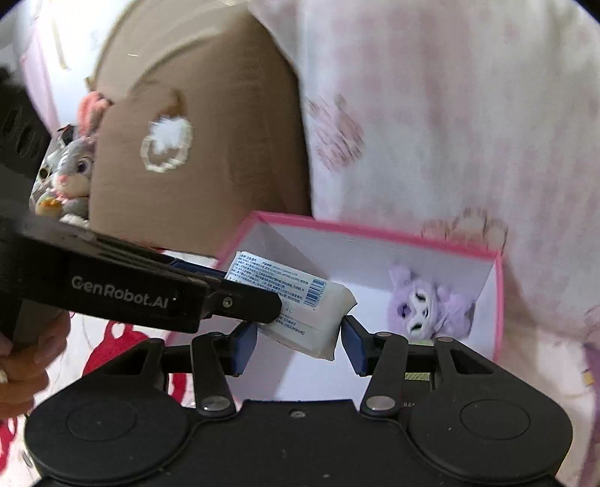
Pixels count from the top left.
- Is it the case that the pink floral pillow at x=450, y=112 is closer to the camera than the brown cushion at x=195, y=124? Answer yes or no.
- Yes.
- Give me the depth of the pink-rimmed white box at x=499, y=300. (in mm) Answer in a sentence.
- The pink-rimmed white box at x=499, y=300 lies at roughly 195 millimeters from the camera.
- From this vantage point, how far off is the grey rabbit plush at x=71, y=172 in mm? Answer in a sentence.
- The grey rabbit plush at x=71, y=172 sits 566 millimeters from the camera.
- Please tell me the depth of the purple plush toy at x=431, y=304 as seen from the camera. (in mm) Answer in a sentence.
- The distance from the camera to the purple plush toy at x=431, y=304 is 273 millimeters.
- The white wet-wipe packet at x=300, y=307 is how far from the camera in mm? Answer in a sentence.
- From the look of it, the white wet-wipe packet at x=300, y=307 is 123 millimeters from the camera.
